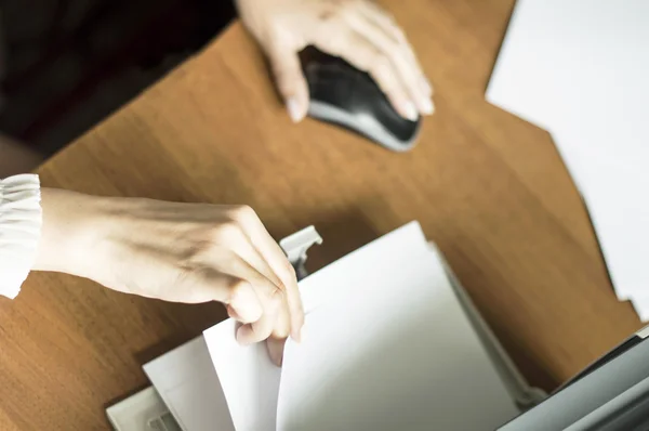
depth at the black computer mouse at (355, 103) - 77.6 centimeters
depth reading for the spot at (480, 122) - 81.0 centimeters
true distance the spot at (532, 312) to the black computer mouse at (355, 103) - 19.4 centimeters
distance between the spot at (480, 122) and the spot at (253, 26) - 18.0 centimeters
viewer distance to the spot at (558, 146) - 81.3 centimeters
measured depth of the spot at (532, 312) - 77.7 centimeters
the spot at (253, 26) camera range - 78.9 centimeters
